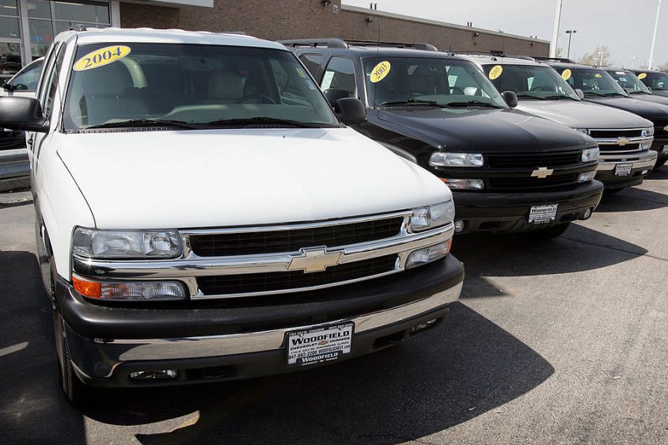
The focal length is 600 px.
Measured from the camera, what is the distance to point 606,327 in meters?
4.45

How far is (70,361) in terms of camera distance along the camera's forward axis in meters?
2.90

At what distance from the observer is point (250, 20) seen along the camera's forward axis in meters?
28.3

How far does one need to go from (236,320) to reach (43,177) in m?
1.72

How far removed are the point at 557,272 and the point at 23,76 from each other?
28.4ft

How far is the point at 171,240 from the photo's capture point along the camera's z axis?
258cm

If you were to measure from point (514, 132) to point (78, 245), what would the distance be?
14.3 ft

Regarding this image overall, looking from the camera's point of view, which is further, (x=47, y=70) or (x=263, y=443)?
(x=47, y=70)

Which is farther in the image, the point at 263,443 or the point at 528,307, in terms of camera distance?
the point at 528,307

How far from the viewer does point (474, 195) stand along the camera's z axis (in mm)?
5368

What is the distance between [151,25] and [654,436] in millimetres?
24422

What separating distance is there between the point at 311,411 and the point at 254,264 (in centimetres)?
104

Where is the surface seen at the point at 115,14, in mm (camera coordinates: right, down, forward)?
(-8153, -7741, 22372)

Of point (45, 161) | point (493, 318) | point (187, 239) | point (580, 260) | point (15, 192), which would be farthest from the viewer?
point (15, 192)

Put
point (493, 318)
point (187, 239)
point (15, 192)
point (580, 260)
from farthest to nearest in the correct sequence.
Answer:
point (15, 192) > point (580, 260) > point (493, 318) > point (187, 239)

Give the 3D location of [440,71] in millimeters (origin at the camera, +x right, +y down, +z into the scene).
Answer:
(1259, -1783, 7080)

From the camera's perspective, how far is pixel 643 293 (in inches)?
205

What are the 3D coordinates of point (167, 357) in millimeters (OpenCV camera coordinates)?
(-713, 577, 2571)

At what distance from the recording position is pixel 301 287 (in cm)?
283

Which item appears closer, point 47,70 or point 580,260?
point 47,70

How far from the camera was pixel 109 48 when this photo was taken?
404cm

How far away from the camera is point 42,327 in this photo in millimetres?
4180

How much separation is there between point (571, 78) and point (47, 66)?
968cm
